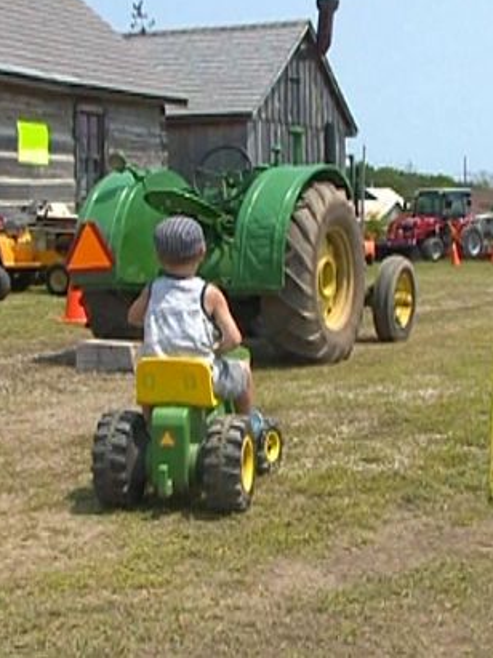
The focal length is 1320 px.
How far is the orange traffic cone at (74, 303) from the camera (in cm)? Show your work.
Edge pixels: (73, 286), (73, 324)
Real span ≈ 36.7 cm
Span in the image = 324 - 286 = 38 px
Depth = focal length · real span / span in the image = 1320 · 36.7 / 38 = 1274.8 cm
